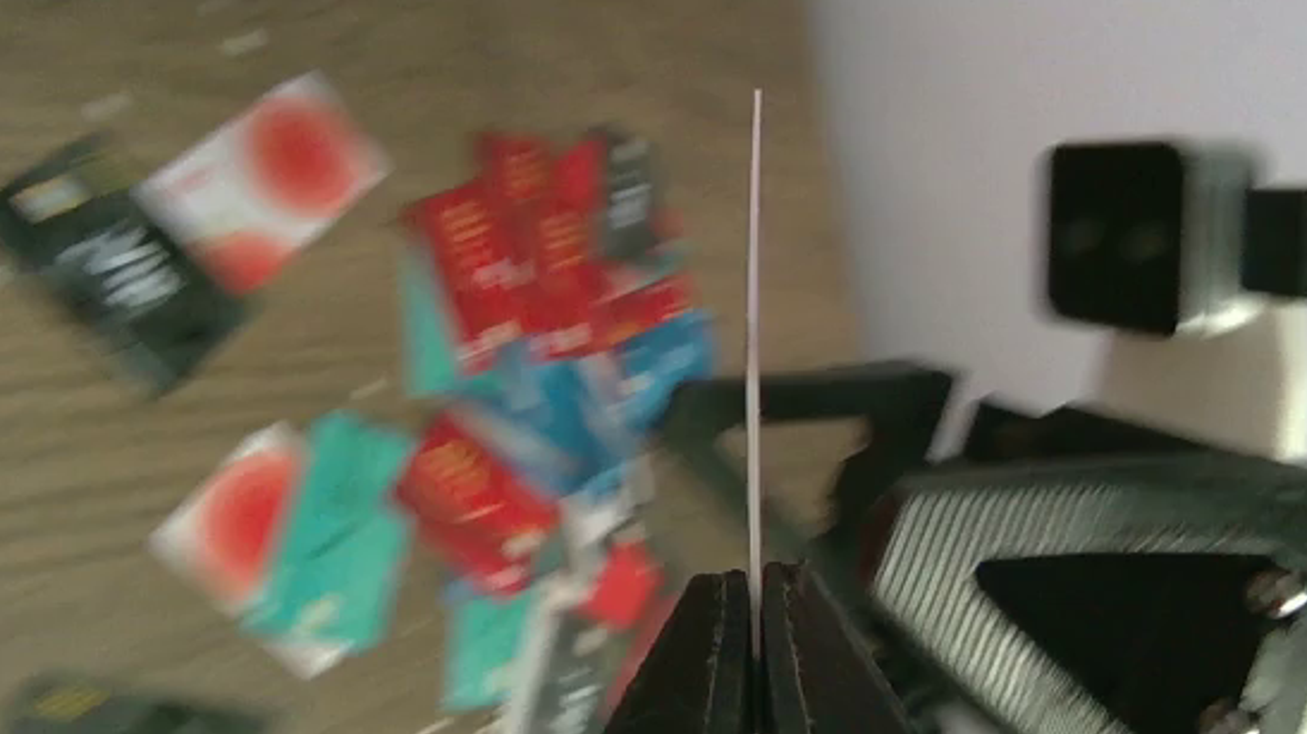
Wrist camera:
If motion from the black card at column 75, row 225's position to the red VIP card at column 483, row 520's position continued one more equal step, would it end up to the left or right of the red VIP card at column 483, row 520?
right

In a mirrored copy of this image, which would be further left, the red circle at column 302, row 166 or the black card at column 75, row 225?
the red circle

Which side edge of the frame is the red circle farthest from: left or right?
right

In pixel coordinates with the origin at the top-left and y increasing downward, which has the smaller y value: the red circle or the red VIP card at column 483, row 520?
the red circle

